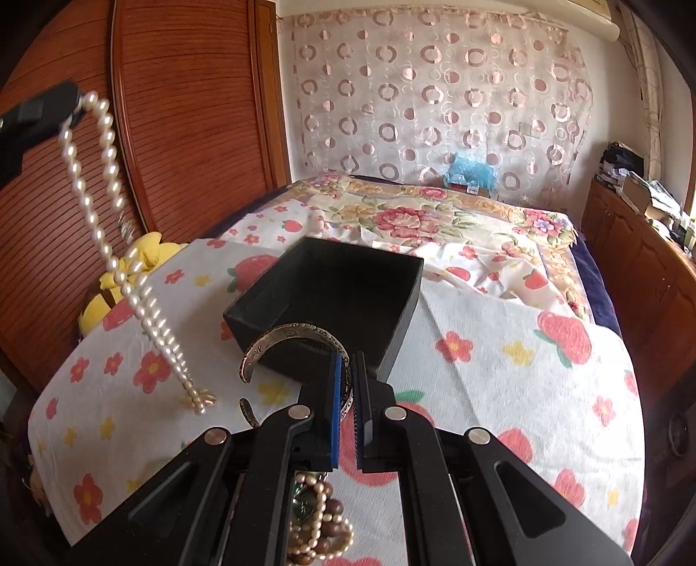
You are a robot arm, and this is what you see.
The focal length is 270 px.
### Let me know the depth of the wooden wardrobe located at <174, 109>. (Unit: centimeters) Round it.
about 64cm

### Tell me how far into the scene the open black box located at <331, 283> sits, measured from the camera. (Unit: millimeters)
about 285mm

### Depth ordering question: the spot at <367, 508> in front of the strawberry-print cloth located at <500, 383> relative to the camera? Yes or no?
yes

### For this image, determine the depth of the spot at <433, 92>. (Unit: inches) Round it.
about 55in

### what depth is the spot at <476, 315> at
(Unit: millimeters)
about 252mm

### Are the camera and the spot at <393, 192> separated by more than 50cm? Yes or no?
yes

